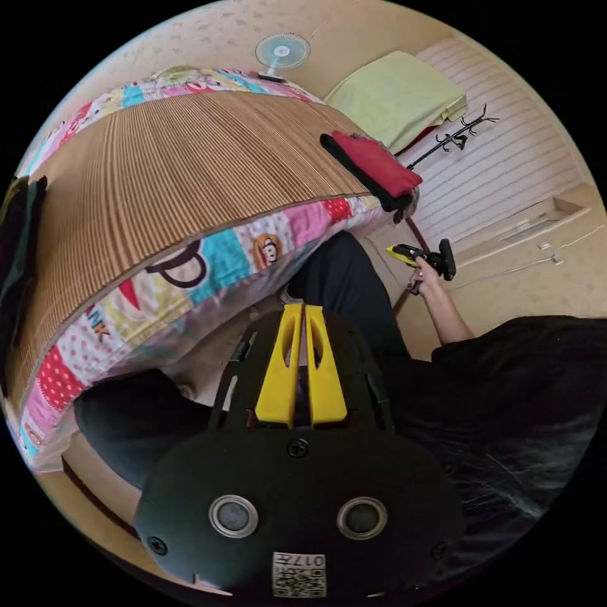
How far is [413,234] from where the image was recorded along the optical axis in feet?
6.681

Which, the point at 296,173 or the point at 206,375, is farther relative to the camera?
the point at 206,375

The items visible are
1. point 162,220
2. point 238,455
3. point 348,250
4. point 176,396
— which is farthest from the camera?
point 348,250

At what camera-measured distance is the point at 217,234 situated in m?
0.233

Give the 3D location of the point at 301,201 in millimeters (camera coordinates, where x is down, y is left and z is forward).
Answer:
(-222, 11, 330)

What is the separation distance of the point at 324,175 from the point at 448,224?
2129mm

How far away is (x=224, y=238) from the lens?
0.239m

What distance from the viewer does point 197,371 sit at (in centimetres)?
65.9

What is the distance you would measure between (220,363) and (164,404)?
518 mm

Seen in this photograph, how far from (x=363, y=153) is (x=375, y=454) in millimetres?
737

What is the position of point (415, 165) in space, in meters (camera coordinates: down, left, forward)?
(-1.482, -1.118, 1.280)

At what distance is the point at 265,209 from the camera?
0.284 m

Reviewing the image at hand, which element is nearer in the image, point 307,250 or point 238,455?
point 238,455

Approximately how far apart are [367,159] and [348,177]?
12.6 centimetres

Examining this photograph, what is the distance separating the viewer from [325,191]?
379mm

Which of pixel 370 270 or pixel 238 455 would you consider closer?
pixel 238 455

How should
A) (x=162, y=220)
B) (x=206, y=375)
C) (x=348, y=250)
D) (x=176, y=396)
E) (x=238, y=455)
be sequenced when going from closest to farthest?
(x=238, y=455)
(x=162, y=220)
(x=176, y=396)
(x=348, y=250)
(x=206, y=375)

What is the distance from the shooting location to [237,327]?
0.784 meters

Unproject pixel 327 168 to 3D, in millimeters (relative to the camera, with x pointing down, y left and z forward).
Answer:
(-410, -60, 424)

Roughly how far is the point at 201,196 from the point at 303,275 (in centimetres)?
30.0

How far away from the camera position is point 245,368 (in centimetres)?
7.6

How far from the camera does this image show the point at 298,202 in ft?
1.067

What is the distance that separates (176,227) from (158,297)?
0.103 metres
